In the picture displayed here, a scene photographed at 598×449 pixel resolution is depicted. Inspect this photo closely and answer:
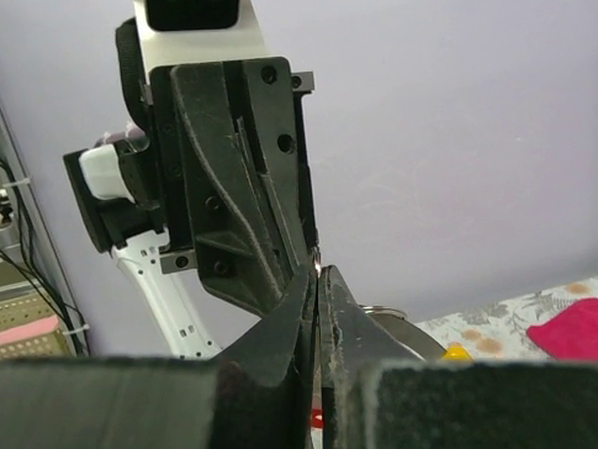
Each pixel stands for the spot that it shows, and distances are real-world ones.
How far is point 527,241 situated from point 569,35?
0.379 meters

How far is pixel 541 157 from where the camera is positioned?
0.864 meters

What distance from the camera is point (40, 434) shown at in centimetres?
3.2

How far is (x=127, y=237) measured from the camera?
1.846ft

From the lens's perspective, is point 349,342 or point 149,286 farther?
point 149,286

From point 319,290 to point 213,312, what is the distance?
78.5 cm

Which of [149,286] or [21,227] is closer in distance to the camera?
[149,286]

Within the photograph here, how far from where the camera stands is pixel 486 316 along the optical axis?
0.830 m

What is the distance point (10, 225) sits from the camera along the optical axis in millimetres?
757

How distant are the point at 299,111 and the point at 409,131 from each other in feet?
2.042

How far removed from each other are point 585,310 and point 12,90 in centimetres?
92.4

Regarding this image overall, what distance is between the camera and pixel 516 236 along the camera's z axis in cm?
90.9

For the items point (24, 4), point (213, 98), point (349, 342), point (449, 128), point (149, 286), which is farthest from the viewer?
point (449, 128)

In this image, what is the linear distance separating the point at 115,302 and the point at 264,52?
715 millimetres

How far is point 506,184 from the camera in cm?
87.1

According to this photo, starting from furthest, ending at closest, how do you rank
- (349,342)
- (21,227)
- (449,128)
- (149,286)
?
(449,128) > (21,227) > (149,286) > (349,342)

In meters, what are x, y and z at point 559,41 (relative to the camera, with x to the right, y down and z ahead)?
(0.448, -0.315, 0.798)

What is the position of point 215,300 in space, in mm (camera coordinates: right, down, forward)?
(-148, 134, 868)

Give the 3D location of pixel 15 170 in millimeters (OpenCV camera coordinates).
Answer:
(-423, -80, 734)

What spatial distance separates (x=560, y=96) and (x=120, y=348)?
2.964ft

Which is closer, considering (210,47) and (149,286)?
(210,47)

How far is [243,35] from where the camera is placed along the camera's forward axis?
0.229 m

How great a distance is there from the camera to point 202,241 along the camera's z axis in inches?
8.49
